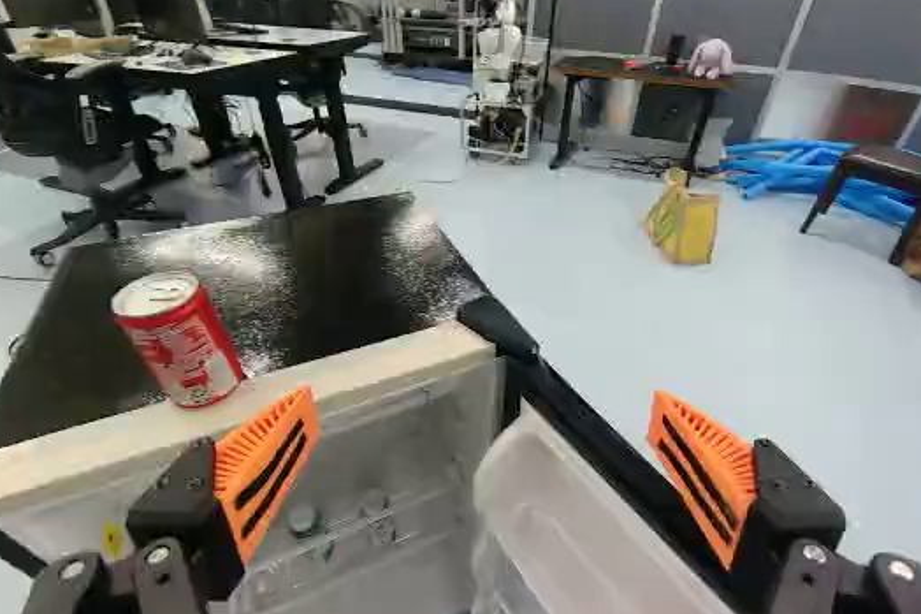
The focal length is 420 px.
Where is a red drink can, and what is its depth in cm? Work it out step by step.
Position in the image: (181, 342)
Opposite edges: (142, 278), (222, 398)
Apparent span = sqrt((222 - 142)^2 + (398 - 278)^2) = 144 px
Actual span ≈ 11.0 cm
Depth = focal length * actual span / apparent span = 420 * 11.0 / 144 = 32.1 cm
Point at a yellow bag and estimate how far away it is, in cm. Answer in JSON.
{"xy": [686, 227], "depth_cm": 197.1}
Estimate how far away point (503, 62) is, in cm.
268.9
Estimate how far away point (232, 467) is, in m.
0.129
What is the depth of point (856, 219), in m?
2.581
